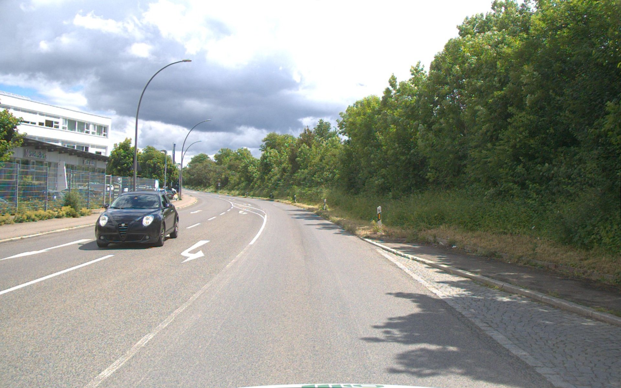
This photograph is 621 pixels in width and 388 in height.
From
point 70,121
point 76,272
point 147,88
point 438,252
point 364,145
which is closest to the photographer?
point 76,272

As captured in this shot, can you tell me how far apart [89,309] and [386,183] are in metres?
20.4

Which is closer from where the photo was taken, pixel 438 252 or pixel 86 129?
pixel 438 252

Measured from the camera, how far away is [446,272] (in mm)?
10484

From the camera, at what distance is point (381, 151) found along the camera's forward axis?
2963 cm

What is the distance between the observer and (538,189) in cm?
1457

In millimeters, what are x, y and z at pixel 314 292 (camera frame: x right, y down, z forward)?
(-19, 1499, 8059)

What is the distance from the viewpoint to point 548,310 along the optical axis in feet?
23.5

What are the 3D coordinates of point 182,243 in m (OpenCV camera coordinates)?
(-3.83, 1.44, 15.10)

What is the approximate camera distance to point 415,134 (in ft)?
88.1

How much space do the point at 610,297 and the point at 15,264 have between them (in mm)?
10938

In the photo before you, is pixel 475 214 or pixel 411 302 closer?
pixel 411 302

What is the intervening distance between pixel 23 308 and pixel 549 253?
10131 millimetres

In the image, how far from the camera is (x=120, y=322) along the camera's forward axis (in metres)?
6.10

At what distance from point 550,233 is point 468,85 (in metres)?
9.76

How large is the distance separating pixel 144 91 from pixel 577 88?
2883 centimetres

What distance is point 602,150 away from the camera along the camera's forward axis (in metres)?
11.6

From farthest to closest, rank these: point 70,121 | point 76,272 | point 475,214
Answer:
point 70,121 → point 475,214 → point 76,272

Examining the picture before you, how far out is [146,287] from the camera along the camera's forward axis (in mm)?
8228

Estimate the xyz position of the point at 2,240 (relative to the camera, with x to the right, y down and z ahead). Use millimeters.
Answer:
(-8988, 1352, 14968)

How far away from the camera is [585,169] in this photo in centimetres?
1162

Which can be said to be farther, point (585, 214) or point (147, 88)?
point (147, 88)

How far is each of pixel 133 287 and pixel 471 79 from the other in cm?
1491
